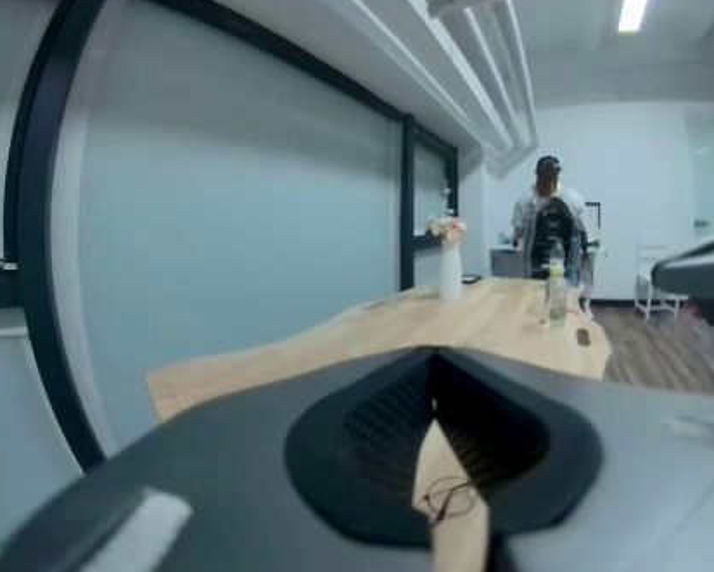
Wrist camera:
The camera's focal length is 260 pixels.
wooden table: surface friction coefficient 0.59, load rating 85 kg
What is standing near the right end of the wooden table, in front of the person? Clear bottles are standing there.
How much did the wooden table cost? Can't tell from the photo.
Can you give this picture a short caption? Wooden table in a bright office
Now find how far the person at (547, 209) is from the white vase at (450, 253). 1.02 m.
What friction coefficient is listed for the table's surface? 0.59
